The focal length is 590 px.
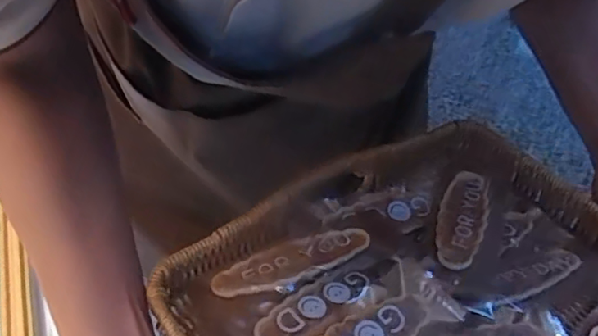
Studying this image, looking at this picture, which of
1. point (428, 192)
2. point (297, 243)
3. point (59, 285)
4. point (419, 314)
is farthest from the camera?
point (428, 192)

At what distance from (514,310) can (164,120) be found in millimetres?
288

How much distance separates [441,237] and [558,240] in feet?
0.314

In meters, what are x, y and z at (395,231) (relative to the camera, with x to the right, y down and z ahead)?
(0.067, 0.044, 0.415)

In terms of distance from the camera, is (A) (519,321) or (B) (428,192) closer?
(A) (519,321)

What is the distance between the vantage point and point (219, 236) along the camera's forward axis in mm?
378

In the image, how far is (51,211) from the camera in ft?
1.097

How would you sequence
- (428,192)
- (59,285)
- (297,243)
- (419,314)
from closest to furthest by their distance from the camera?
(59,285) < (419,314) < (297,243) < (428,192)

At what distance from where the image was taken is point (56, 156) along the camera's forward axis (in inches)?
13.42

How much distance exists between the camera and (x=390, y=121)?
1.854 ft

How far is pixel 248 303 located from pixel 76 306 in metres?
0.098

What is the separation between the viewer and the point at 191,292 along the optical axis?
1.256ft

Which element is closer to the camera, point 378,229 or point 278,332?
point 278,332

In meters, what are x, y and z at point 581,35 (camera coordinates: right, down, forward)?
(0.219, -0.103, 0.460)

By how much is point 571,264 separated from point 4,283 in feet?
1.661

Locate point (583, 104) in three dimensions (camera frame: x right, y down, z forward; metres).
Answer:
(0.220, -0.049, 0.458)

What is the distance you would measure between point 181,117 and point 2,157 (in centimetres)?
13.5

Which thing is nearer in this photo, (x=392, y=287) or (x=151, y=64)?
(x=392, y=287)

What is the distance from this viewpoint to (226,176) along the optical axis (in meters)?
0.536

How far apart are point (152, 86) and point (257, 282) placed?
18.0 centimetres

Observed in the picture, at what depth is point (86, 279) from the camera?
324 millimetres

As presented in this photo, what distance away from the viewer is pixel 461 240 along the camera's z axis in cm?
39.4

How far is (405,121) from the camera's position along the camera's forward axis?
0.570 meters
